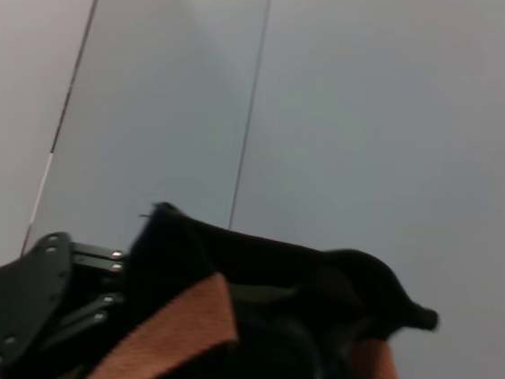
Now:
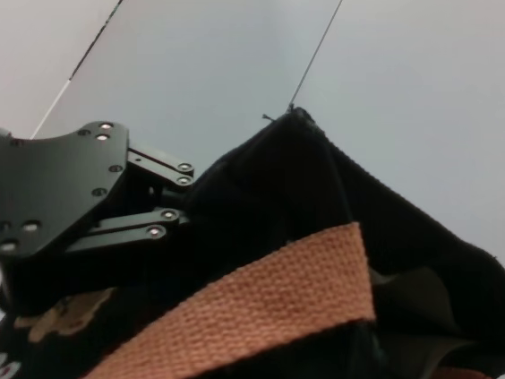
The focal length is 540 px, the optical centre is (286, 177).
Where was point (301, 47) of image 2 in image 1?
[236, 78]
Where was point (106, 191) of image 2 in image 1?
[58, 294]
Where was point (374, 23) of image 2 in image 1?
[293, 38]
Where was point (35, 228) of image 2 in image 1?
[12, 339]
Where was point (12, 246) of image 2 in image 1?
[0, 358]
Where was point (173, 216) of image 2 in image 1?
[111, 299]
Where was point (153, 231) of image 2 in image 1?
[97, 316]
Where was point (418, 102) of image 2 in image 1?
[348, 99]
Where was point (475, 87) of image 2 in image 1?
[392, 72]
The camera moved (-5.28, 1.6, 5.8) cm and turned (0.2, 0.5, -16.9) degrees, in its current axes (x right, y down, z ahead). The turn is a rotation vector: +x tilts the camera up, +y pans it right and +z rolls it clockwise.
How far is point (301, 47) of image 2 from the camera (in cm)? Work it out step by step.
Match in image 1: (236, 78)
Lens distortion: small
Without the rotation = (236, 78) rotated by (-0.2, -0.5, 16.9) degrees = (262, 69)
Parallax in x = 262 − 301 = -39 px
Pixels from centre = 262 − 286 = -24 px
Depth = (focal length × move right − pixels from centre × move ahead) ÷ parallax = (540 × (-5.28) − (-24) × 5.8) ÷ (-39) = (-2851.2 − (-139.2)) ÷ (-39) = -2712 ÷ (-39) = 69.5 cm
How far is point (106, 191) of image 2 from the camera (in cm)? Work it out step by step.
Match in image 1: (58, 294)
Lens distortion: small
Without the rotation = (58, 294) rotated by (-0.2, -0.5, 16.9) degrees = (28, 224)
Parallax in x = 28 − 106 = -78 px
Pixels from centre = 28 − 286 = -258 px
Depth = (focal length × move right − pixels from centre × move ahead) ÷ parallax = (540 × (-5.28) − (-258) × 5.8) ÷ (-78) = (-2851.2 − (-1496.4)) ÷ (-78) = -1354.8 ÷ (-78) = 17.4 cm
